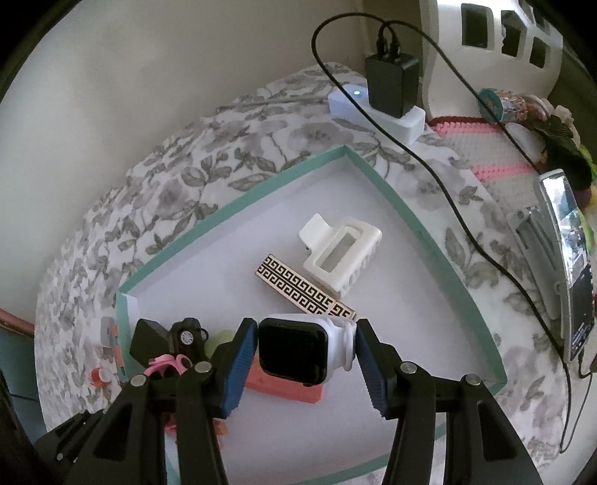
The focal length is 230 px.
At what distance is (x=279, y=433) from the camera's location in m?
0.14

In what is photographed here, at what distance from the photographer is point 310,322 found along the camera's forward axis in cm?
9.8

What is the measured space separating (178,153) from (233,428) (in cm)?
38.8

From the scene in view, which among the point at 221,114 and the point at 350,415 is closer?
the point at 350,415

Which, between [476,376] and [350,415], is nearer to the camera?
[476,376]

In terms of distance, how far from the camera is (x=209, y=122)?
320 mm

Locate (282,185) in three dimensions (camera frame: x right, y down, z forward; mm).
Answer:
(-18, -68, 195)

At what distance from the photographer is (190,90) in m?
0.32

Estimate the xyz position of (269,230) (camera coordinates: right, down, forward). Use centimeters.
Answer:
(-2.9, -2.9, 20.1)

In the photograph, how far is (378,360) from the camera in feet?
0.25

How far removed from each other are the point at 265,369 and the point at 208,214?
0.616ft

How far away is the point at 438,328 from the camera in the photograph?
0.14 metres

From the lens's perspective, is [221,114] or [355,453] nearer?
[355,453]

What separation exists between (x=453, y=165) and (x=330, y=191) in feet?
0.44

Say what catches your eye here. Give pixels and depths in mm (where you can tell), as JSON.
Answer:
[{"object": "phone", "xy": [575, 269]}, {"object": "white smartwatch", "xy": [299, 349], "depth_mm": 97}, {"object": "patterned bar", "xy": [302, 287], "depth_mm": 158}]

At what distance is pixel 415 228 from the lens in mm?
150

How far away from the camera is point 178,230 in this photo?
23.8cm
